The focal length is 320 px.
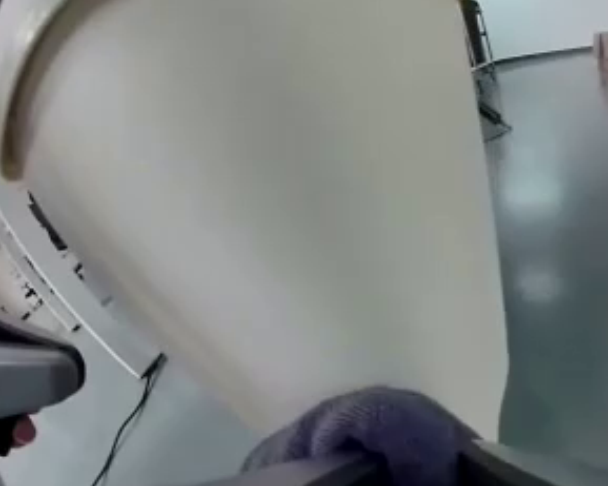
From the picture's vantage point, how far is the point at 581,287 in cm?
33.1

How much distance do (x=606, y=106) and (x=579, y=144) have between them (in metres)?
0.554

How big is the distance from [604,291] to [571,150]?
62.1 centimetres

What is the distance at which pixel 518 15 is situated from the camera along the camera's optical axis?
3.779 meters

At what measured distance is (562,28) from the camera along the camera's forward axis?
340.9cm

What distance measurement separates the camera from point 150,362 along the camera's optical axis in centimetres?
72.7

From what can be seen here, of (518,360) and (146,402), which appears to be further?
(146,402)

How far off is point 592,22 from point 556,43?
67.4 cm

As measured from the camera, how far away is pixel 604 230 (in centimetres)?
38.6

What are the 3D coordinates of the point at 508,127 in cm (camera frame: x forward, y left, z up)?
(109.1, -79.2, 51.0)

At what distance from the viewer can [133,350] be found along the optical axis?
2.329ft

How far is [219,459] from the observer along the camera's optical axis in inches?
16.62

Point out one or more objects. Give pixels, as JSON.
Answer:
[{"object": "cream trash bin", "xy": [255, 114]}, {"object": "purple cloth", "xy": [369, 440]}]

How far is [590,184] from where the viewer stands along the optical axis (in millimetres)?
514

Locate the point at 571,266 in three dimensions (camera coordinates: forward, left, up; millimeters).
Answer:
(372, -406, -26)

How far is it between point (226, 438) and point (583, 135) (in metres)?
1.234
